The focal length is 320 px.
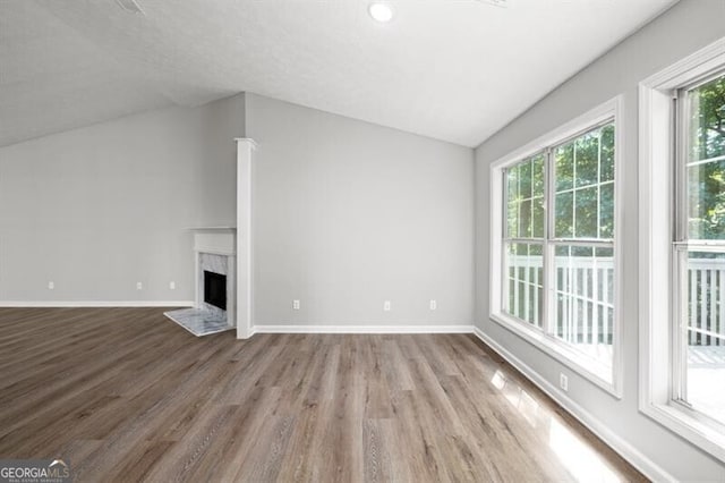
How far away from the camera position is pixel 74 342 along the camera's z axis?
3.82 m

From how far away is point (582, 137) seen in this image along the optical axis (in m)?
2.45

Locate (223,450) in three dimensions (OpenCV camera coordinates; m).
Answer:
(-0.83, 1.25, 1.90)

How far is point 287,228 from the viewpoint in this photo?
437cm

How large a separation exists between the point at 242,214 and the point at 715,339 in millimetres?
4195

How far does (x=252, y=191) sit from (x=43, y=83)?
3161 millimetres

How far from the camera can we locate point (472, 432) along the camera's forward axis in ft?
6.84

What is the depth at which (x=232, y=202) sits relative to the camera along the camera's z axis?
5.00 m

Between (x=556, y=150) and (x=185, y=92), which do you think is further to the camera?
(x=185, y=92)

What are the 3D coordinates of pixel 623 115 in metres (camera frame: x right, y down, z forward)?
(1.55, -0.75, 1.90)

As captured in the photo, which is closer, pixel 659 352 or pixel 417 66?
pixel 659 352

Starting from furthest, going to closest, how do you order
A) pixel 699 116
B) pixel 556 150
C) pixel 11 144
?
pixel 11 144 > pixel 556 150 > pixel 699 116

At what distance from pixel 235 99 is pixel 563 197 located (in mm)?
4577

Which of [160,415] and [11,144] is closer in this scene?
[160,415]

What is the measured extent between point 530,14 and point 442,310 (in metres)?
3.39

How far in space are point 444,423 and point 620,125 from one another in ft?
7.20

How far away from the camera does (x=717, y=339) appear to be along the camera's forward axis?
1.52 meters

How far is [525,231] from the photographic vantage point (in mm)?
3340

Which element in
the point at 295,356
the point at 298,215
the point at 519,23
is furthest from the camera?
the point at 298,215

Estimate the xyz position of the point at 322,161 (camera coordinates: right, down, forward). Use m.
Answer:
(-0.55, -1.10, 4.39)

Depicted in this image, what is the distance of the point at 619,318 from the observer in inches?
75.7

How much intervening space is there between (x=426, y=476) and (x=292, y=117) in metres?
4.21

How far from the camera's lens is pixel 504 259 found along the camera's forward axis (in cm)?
376
